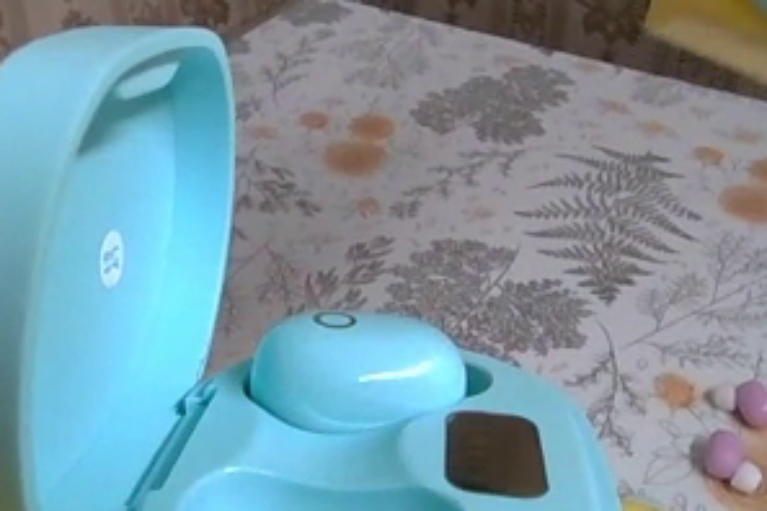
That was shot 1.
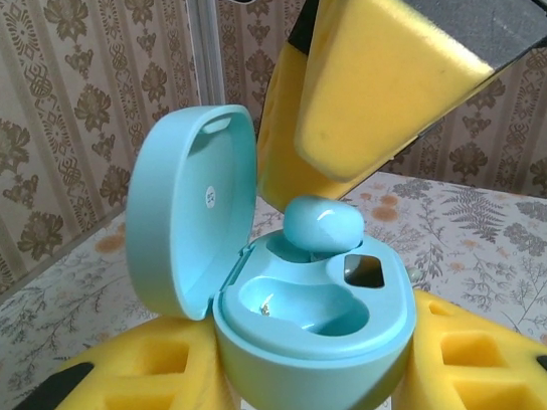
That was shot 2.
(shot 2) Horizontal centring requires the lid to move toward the right.
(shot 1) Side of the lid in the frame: left.
